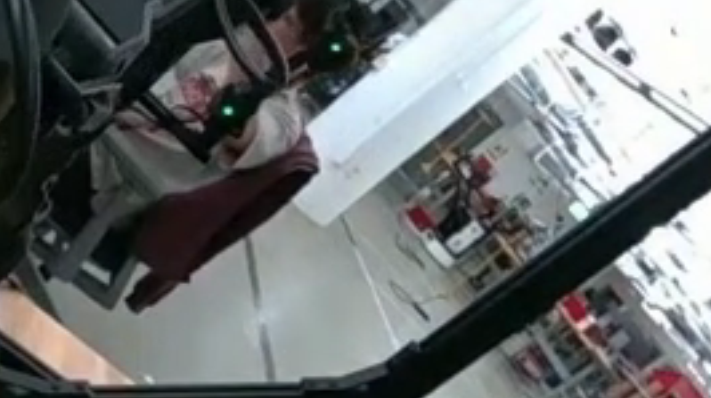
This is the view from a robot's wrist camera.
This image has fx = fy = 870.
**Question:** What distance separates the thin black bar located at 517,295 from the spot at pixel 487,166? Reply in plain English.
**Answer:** From the thin black bar located at 517,295 to the spot at pixel 487,166 it is 5051 millimetres.

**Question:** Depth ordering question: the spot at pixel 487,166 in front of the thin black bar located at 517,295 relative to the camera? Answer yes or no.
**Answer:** no

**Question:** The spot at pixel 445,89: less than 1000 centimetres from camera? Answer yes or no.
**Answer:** yes

